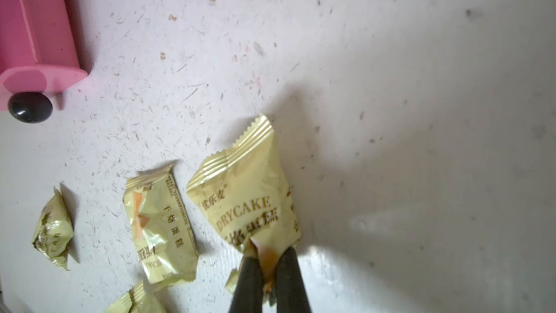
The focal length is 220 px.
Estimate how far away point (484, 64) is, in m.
0.075
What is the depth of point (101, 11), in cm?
18.2
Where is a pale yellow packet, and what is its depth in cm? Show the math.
Pixel: (163, 238)
Endpoints: (132, 237), (188, 220)
Span in pixels = √((188 - 132)² + (237 - 220)²) = 59 px
Physical span ≈ 4.0 cm
Distance = focal length × physical span / span in pixels = 220 × 4.0 / 59 = 14.9 cm
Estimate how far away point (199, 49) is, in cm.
13.3
